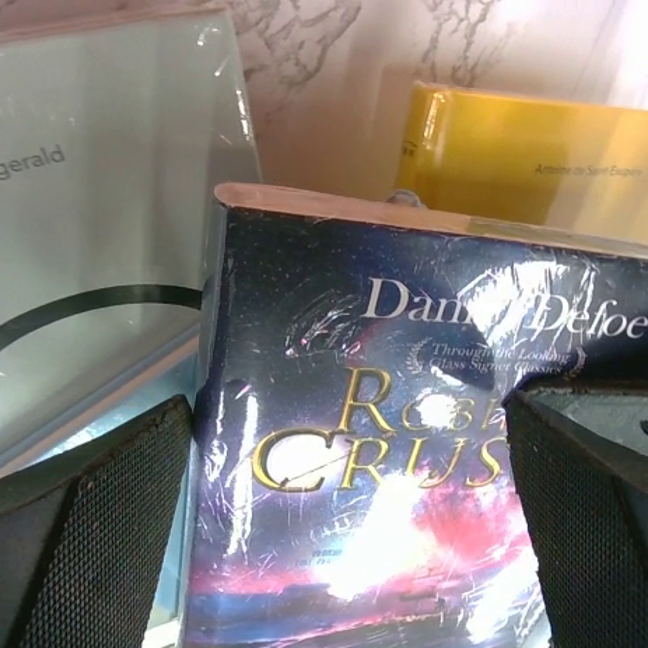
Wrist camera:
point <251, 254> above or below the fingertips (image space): above
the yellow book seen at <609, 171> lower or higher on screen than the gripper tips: higher
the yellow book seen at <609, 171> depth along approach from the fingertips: 0.100 meters
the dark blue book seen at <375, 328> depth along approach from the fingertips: 0.005 meters
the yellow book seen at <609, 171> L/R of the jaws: right
